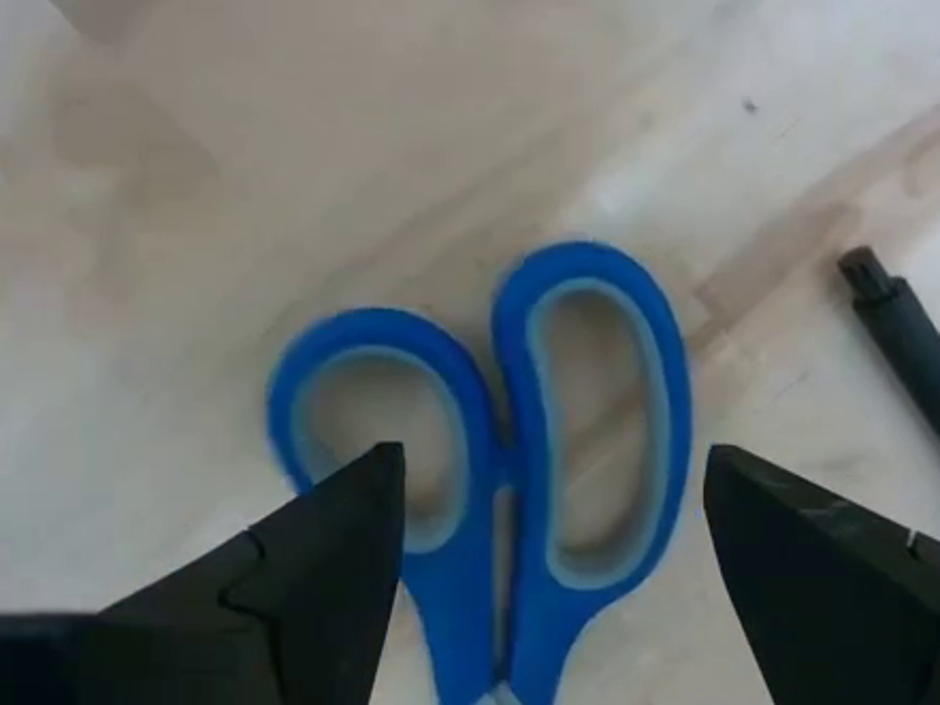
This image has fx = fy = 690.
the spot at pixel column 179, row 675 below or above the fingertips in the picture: below
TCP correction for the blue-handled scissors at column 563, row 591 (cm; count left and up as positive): (-0.3, -3.4)
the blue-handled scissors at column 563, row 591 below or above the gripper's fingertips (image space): below
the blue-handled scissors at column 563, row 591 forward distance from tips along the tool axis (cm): 1.4
